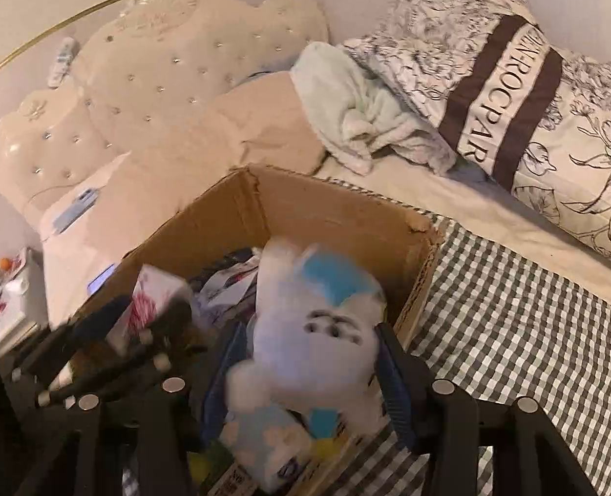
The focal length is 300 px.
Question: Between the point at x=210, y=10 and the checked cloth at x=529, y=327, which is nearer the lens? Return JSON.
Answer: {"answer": "checked cloth at x=529, y=327"}

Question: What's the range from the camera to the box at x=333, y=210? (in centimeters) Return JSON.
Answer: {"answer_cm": 28.4}

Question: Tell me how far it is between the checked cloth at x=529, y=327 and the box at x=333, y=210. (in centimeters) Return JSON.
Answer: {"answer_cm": 26.8}

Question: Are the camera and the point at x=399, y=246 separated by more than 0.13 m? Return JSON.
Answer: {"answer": true}

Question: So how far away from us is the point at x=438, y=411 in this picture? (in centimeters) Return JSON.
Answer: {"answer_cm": 6.5}

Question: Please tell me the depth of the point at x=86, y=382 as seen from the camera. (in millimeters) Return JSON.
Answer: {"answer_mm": 103}

